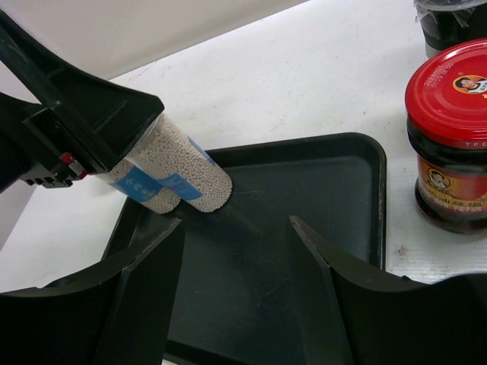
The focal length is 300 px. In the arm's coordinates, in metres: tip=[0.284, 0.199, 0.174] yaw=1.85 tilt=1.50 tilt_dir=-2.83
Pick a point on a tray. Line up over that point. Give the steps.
Tray: pixel (233, 317)
Going straight down, the gripper lands at: (327, 297)
Error right in the picture: about -0.093 m
Error up in the picture: about -0.007 m
Picture right, in the arm's axes = (cos(yaw), sin(yaw)) = (cos(1.85), sin(1.85)) = (-0.276, 0.961)
Picture up, in the arm's axes = (-sin(yaw), cos(yaw)) = (-0.961, -0.276)
Move = error right * picture right + error up * picture up = -0.093 * (-0.276, 0.961) + (-0.007) * (-0.961, -0.276) = (0.032, -0.087) m
Target = tip + move = (0.284, 0.199) + (0.032, -0.087) = (0.316, 0.112) m
Distance to move = sqrt(0.032^2 + (-0.087)^2) = 0.093 m
Lined up to begin with (within 0.02 m)? 0.093 >= 0.02, so no
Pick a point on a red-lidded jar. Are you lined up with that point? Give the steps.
Red-lidded jar: pixel (447, 90)
Going straight down, the gripper lands at: (327, 297)
Error right in the picture: about 0.114 m
Error up in the picture: about 0.056 m
Picture right, in the arm's axes = (cos(yaw), sin(yaw)) = (cos(1.85), sin(1.85)) = (-0.276, 0.961)
Picture up, in the arm's axes = (-sin(yaw), cos(yaw)) = (-0.961, -0.276)
Move = error right * picture right + error up * picture up = 0.114 * (-0.276, 0.961) + 0.056 * (-0.961, -0.276) = (-0.085, 0.094) m
Target = tip + move = (0.284, 0.199) + (-0.085, 0.094) = (0.199, 0.293) m
Distance to move = sqrt((-0.085)^2 + 0.094^2) = 0.127 m
Lined up (within 0.02 m)? 0.127 >= 0.02, so no
